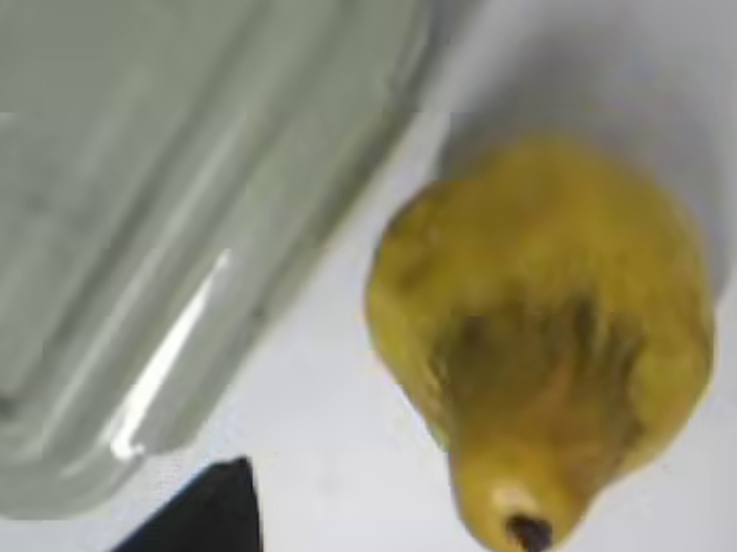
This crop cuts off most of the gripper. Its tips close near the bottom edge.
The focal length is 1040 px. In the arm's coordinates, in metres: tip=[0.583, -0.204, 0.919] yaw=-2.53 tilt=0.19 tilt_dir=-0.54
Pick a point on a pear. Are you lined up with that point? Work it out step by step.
Pear: pixel (553, 321)
Spot straight below the gripper: (529, 403)
Gap right in the picture ~ 0.004 m
Gap up in the picture ~ 0.009 m
Picture right, in the arm's axes = (cos(yaw), sin(yaw)) = (cos(-2.53), sin(-2.53)) = (-0.819, -0.574)
Picture up, in the arm's axes = (-sin(yaw), cos(yaw)) = (0.574, -0.819)
Move = gap right * picture right + gap up * picture up = 0.004 * (-0.819, -0.574) + 0.009 * (0.574, -0.819) = (0.002, -0.010) m
Target = tip + move = (0.583, -0.204) + (0.002, -0.010) = (0.585, -0.214) m
Distance to move = sqrt(0.002**2 + (-0.010)**2) = 0.010 m
Lined up (within 0.02 m)? 0.010 < 0.02, so yes
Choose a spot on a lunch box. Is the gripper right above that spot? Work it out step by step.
Lunch box: pixel (73, 160)
Spot straight below the gripper: (529, 403)
Gap right in the picture ~ -0.081 m
Gap up in the picture ~ 0.034 m
Picture right, in the arm's axes = (cos(yaw), sin(yaw)) = (cos(-2.53), sin(-2.53)) = (-0.819, -0.574)
Picture up, in the arm's axes = (-sin(yaw), cos(yaw)) = (0.574, -0.819)
Move = gap right * picture right + gap up * picture up = -0.081 * (-0.819, -0.574) + 0.034 * (0.574, -0.819) = (0.086, 0.019) m
Target = tip + move = (0.583, -0.204) + (0.086, 0.019) = (0.669, -0.185) m
Distance to move = sqrt(0.086**2 + 0.019**2) = 0.088 m
Lined up (within 0.02 m)? 0.088 >= 0.02, so no
